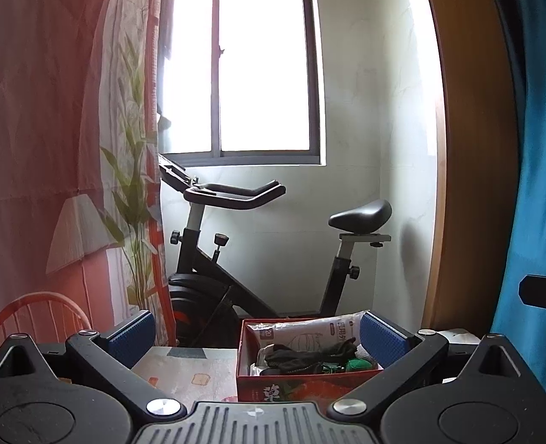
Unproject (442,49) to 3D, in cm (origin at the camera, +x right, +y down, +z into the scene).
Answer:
(52.3, -53.1, 76.2)

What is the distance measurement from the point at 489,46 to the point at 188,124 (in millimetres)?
1428

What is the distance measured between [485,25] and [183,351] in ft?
4.65

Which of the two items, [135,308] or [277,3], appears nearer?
[135,308]

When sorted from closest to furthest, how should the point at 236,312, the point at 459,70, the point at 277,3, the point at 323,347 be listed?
1. the point at 323,347
2. the point at 459,70
3. the point at 236,312
4. the point at 277,3

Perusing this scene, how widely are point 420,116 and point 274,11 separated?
41.08 inches

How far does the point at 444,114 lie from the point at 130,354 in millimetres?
971

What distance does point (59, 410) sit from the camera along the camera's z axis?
0.154 feet

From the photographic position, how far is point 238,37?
1.48 metres

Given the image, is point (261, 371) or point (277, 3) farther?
point (277, 3)

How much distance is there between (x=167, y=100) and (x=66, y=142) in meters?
1.21

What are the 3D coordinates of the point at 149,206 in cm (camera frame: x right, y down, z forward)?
(-38.0, -5.1, 92.9)

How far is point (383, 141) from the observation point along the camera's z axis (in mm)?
1373

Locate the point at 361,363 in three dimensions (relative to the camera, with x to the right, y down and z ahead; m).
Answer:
(0.183, 0.283, 0.577)

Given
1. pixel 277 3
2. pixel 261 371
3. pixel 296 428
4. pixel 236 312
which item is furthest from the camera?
pixel 277 3

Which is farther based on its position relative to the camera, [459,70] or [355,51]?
[355,51]

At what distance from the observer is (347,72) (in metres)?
1.37

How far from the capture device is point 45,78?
387mm

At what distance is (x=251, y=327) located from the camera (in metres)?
0.70

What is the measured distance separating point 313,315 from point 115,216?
2.837ft

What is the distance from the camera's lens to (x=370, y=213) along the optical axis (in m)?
1.10

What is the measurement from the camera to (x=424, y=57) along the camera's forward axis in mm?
896

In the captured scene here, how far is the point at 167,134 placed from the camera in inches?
62.28
